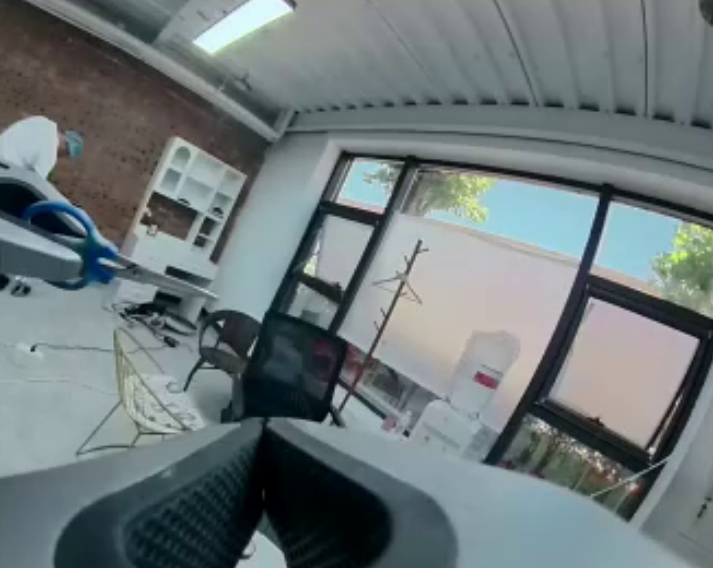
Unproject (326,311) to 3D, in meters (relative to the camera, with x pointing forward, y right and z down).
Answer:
(3.677, -0.319, 0.307)

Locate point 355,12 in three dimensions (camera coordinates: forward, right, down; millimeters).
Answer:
(1998, 102, -1978)

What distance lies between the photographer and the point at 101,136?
9.034 ft

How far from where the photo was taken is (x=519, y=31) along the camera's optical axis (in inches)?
68.40

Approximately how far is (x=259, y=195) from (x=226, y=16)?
2643 mm

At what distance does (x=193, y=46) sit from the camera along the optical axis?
2838 mm

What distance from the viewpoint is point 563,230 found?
8.373 feet

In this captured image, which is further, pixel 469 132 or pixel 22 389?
pixel 469 132

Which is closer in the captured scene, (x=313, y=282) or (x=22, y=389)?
(x=22, y=389)

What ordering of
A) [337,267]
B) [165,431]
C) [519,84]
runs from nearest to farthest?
[165,431], [519,84], [337,267]

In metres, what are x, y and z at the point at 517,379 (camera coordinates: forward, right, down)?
(2.478, 1.224, 0.715)

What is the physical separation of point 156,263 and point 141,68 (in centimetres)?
236.9

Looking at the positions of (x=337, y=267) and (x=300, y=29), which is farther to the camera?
(x=337, y=267)

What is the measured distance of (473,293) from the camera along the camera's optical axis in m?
2.849

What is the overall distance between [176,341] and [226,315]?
931 mm

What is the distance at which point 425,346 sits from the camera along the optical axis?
297.4 cm

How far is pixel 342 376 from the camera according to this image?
3.333 meters

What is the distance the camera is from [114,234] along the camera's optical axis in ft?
10.683

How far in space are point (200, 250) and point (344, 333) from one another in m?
2.242

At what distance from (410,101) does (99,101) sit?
11.228 ft

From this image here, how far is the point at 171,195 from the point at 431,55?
314.2 cm

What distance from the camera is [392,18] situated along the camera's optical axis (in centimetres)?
198.4

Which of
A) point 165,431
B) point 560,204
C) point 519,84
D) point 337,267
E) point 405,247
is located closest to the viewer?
point 165,431
